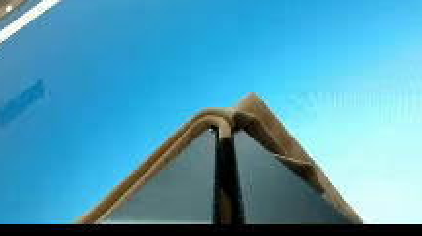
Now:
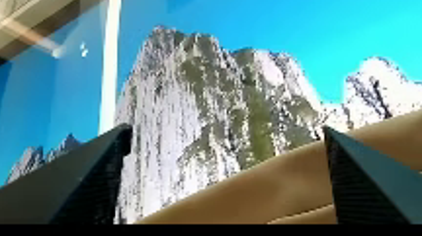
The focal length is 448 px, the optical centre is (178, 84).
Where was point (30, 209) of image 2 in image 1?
on the gripper
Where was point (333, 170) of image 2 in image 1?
on the gripper
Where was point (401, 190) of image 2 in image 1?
on the gripper
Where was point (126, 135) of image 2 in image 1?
on the gripper
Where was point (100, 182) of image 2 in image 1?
on the gripper
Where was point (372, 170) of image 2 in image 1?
on the gripper
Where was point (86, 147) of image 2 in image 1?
on the gripper
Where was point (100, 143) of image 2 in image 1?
on the gripper
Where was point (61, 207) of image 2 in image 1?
on the gripper
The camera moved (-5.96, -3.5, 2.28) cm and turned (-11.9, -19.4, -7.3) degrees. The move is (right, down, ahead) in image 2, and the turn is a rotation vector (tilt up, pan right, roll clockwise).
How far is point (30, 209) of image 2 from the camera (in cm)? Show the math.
Same point in image 1: it moves with the camera, so can't triangulate
Estimated depth ≈ 10.3 cm
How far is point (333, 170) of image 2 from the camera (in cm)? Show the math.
Same point in image 1: it moves with the camera, so can't triangulate
Estimated depth ≈ 15.3 cm
